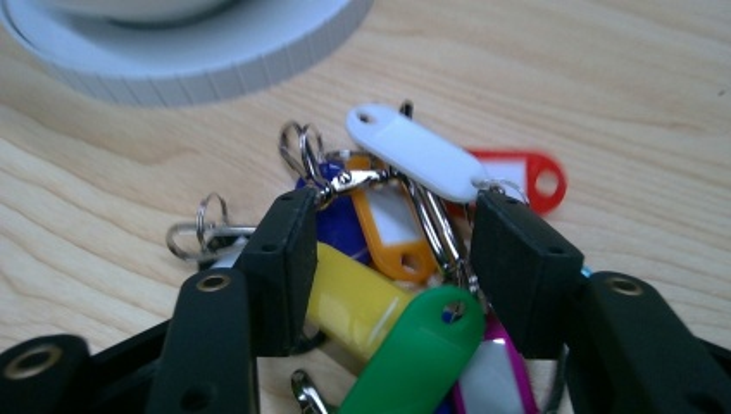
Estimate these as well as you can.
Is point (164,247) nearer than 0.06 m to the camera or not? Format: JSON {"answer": false}
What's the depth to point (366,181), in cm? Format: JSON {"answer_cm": 12}
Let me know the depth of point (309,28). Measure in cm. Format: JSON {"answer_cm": 15}
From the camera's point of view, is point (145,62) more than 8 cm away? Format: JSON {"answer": true}
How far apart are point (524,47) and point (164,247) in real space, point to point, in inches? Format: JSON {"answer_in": 6}
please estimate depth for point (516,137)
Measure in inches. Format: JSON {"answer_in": 5}
